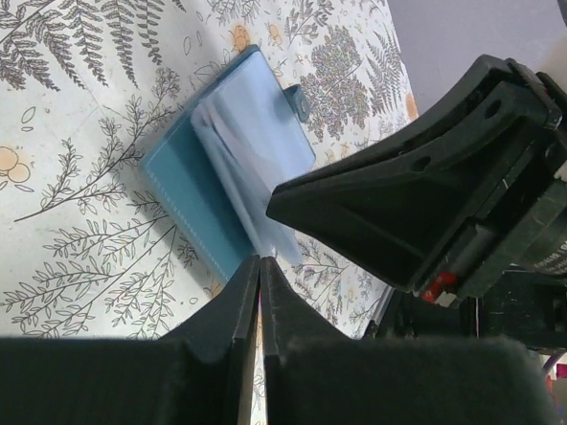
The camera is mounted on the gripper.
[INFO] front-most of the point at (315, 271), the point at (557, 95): the point at (557, 95)
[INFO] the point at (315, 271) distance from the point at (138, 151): 0.18 m
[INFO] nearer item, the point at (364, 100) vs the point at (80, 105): the point at (80, 105)
